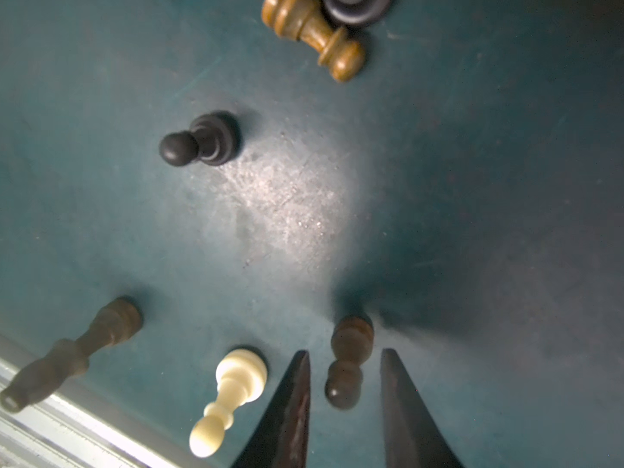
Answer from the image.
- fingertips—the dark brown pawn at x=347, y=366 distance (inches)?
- 0.2 inches
